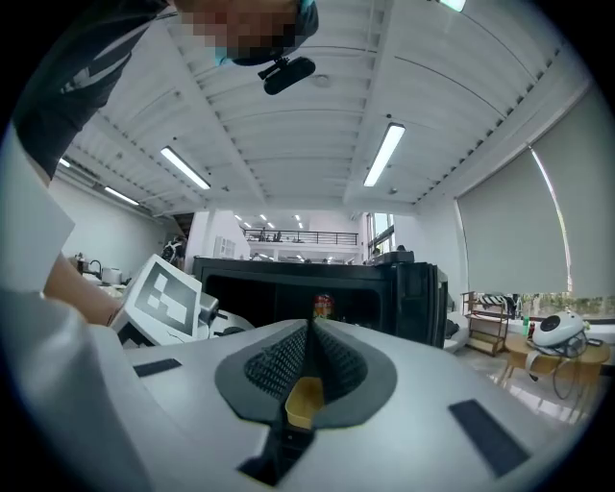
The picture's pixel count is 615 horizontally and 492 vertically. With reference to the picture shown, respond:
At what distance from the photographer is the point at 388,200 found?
379.1 cm

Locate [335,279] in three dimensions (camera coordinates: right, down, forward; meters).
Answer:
(0.039, 0.052, 0.211)

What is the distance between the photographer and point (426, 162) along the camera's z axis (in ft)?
7.37

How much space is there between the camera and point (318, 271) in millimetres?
218

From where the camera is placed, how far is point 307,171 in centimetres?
313.6

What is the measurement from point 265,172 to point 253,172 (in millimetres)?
319

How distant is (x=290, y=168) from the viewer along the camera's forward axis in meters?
3.06

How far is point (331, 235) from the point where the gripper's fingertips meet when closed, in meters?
4.34

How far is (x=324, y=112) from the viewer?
1721 millimetres

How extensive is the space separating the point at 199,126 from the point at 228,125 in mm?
580

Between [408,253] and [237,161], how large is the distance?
3533 mm

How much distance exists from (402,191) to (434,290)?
4176 mm

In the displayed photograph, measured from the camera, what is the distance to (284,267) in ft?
0.75

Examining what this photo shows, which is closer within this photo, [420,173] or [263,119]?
[263,119]

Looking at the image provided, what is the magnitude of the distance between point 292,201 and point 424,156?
3368 millimetres

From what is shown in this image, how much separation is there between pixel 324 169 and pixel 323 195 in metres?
1.07

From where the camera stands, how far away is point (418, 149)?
6.599 ft

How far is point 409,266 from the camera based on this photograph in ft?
0.53

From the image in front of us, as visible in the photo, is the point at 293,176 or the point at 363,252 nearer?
the point at 293,176

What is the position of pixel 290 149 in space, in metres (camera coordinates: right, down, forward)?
(-0.368, -1.843, 2.510)

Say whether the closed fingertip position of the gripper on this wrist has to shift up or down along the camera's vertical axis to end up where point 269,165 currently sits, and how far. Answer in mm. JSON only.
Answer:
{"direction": "up", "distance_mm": 1828}

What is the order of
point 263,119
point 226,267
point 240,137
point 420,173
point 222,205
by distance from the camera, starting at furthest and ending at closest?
1. point 222,205
2. point 420,173
3. point 240,137
4. point 263,119
5. point 226,267

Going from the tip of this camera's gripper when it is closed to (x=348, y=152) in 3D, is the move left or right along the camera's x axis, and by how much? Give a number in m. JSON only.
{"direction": "right", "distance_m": 0.754}

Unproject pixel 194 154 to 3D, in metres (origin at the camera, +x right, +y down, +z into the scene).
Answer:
(-2.553, -1.999, 2.401)

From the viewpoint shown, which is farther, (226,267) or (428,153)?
(428,153)

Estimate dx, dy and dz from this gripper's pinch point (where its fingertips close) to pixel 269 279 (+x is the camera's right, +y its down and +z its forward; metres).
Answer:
(-0.058, 0.004, 0.121)

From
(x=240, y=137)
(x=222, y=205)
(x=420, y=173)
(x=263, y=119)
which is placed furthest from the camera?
(x=222, y=205)
